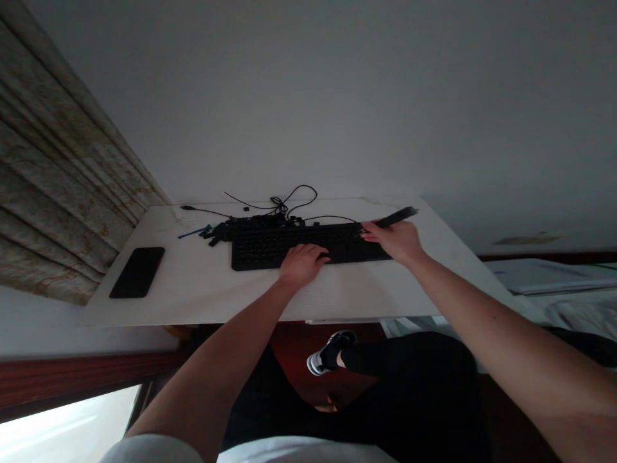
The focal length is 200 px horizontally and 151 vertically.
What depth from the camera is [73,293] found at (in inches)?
13.35

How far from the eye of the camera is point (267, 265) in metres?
0.466

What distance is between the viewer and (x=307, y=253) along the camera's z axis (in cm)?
43.7

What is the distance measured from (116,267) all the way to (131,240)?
0.102 metres

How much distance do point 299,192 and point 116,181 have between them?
476mm

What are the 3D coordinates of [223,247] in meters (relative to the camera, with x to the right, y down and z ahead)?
(-0.220, 0.055, 0.490)

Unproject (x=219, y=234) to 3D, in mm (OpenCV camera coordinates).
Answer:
(-241, 10, 511)

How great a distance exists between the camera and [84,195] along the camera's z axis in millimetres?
319

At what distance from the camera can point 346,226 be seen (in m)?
0.572

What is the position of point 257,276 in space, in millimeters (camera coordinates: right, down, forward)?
(-119, 138, 450)

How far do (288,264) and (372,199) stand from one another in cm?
39.2

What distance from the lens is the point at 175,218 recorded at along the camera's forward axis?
0.524 metres

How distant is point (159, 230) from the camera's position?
49.4 centimetres

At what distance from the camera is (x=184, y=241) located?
19.05 inches

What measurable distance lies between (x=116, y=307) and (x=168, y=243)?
0.209 metres

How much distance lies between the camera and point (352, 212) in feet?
2.000
